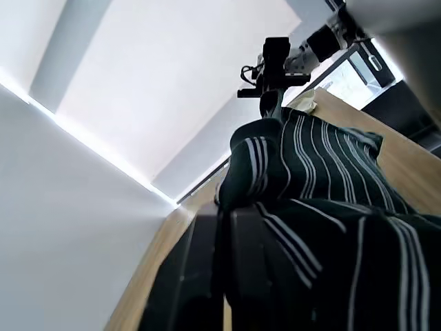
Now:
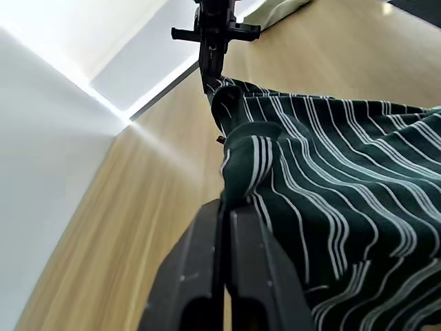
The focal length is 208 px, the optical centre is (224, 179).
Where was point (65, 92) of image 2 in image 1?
[131, 188]
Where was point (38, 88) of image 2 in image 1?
[114, 188]
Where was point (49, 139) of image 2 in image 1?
[116, 227]
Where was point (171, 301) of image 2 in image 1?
on the gripper
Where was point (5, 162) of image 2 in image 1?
[82, 249]
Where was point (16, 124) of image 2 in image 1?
[94, 217]
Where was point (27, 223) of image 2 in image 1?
[91, 304]
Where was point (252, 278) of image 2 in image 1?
on the gripper
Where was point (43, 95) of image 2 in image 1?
[116, 193]
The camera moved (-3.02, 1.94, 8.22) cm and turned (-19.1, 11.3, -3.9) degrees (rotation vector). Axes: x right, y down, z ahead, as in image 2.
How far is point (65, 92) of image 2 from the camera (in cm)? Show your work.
Same point in image 1: (131, 188)
Lens distortion: small
Without the rotation = (131, 188) rotated by (19.1, -11.3, 3.9) degrees = (71, 104)
Disparity in y = 104 − 92 = 12 px
Pixels from centre = 104 − 179 = -75 px
Depth = (focal length × move down − pixels from centre × move ahead) ÷ disparity = (208 × 1.94 − (-75) × 8.22) ÷ 12 = (403.52 − (-616.5)) ÷ 12 = 1020.02 ÷ 12 = 85.0 cm
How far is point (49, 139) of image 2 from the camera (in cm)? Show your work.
Same point in image 1: (116, 227)
Lens distortion: small
Without the rotation = (116, 227) rotated by (19.1, -11.3, 3.9) degrees = (58, 148)
Disparity in x = 58 − 49 = 9 px, too small to triangulate
Depth by eye ≈ 72.6 cm
